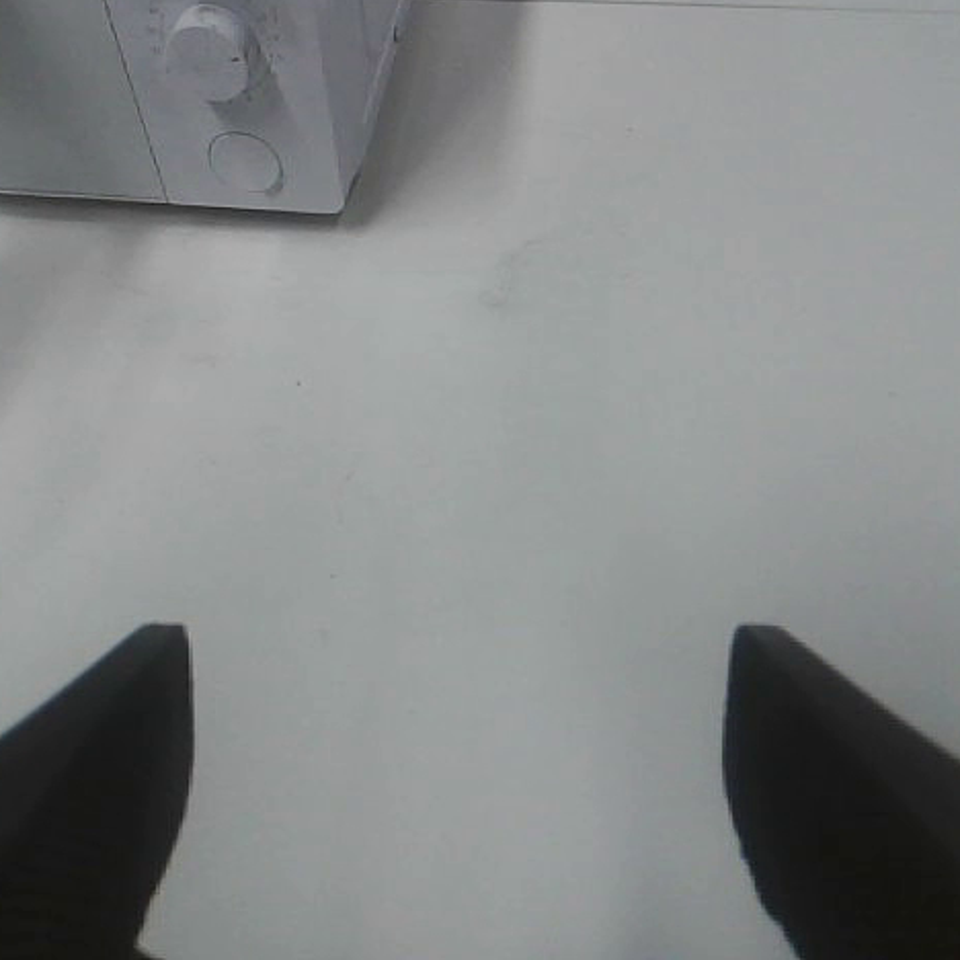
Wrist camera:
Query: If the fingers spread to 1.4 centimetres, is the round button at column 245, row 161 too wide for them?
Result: Yes
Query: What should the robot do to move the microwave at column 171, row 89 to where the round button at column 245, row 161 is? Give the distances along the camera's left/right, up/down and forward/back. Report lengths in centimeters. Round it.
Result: 3 centimetres right, 3 centimetres down, 3 centimetres forward
